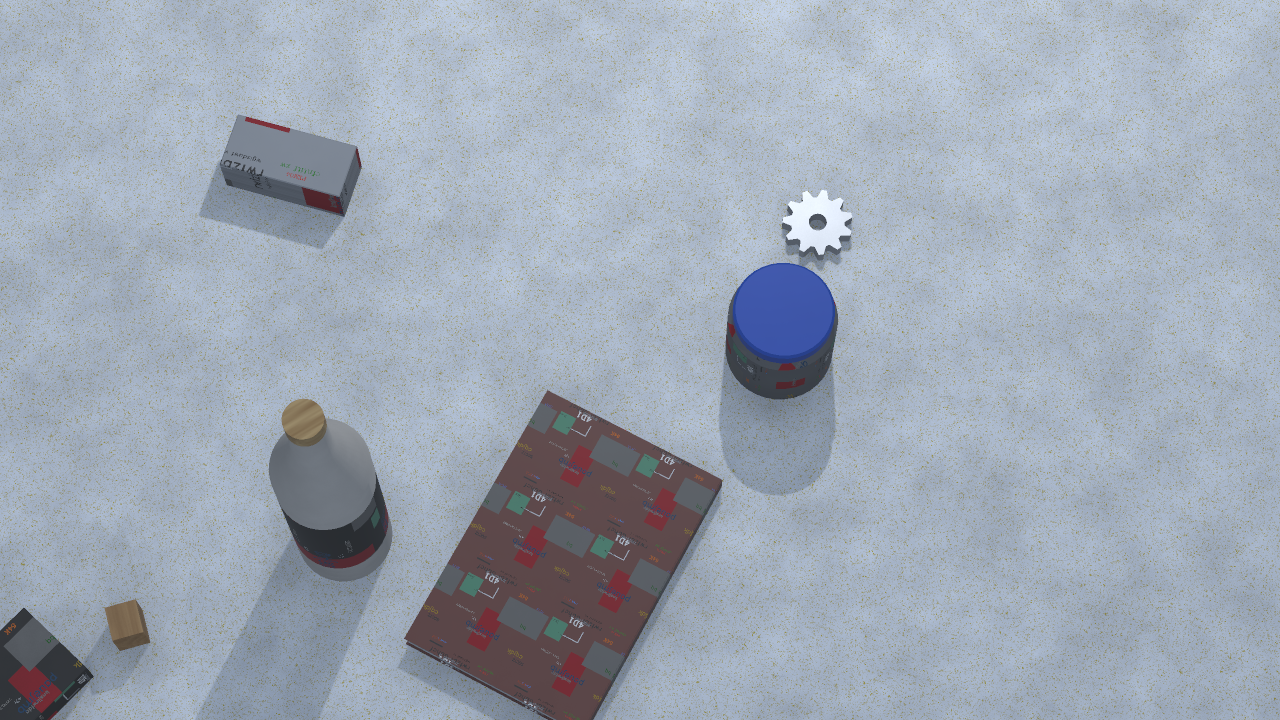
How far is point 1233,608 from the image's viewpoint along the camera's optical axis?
2299 mm

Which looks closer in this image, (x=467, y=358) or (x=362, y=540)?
(x=362, y=540)

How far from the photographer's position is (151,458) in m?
2.341

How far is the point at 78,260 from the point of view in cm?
239.7

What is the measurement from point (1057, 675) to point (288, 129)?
76.2cm

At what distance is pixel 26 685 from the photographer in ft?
7.376

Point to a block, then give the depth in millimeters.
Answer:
[127, 625], 2260 millimeters

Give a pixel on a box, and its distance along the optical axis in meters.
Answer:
[291,165], 2.375 meters

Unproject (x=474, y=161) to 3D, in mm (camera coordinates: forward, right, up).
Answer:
(2425, -138, 165)

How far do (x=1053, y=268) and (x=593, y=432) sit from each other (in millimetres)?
406

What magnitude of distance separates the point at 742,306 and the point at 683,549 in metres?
0.198

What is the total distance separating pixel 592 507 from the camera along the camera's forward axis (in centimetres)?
230.7

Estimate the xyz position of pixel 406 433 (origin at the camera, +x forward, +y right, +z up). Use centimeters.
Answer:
(234.7, -18.8, -5.9)

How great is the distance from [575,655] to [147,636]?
336 mm

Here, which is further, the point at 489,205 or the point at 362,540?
the point at 489,205

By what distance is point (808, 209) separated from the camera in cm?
239.6

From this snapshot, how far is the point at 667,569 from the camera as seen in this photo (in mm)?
2290

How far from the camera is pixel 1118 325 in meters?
2.377
